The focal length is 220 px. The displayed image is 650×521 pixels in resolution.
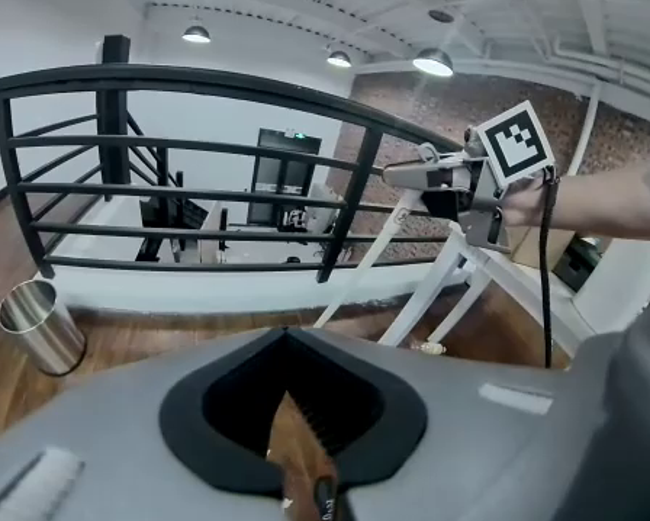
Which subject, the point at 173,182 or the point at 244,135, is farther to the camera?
the point at 244,135

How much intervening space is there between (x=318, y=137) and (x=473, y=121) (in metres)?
4.266

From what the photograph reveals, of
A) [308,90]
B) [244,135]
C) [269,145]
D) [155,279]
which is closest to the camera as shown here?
[308,90]

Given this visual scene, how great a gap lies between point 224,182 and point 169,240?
294.3 cm

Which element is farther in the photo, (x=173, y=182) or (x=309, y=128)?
(x=309, y=128)

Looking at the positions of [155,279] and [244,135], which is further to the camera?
[244,135]

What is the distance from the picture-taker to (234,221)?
647.0cm

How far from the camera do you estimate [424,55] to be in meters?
1.874

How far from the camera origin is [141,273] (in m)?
0.826

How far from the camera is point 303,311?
46.36 inches

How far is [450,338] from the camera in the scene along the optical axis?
131.4cm

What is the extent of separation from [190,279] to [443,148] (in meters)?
1.387

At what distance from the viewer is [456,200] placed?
26.8 cm

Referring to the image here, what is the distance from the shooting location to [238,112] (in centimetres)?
436.3

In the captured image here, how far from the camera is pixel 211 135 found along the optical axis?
174.36 inches

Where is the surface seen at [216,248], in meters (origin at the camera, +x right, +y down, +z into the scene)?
(-2.582, -0.229, 4.839)

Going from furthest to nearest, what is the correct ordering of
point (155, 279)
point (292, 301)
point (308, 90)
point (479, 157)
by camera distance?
1. point (292, 301)
2. point (155, 279)
3. point (308, 90)
4. point (479, 157)

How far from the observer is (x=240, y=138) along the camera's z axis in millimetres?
4837

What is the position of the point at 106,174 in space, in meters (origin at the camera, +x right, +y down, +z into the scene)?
(-1.505, -0.552, 0.974)

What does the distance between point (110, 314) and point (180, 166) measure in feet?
17.823

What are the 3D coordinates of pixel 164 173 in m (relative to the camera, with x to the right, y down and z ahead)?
(-2.309, -1.225, 2.459)

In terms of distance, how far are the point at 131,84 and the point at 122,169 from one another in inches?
51.89

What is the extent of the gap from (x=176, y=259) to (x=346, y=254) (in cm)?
406.4
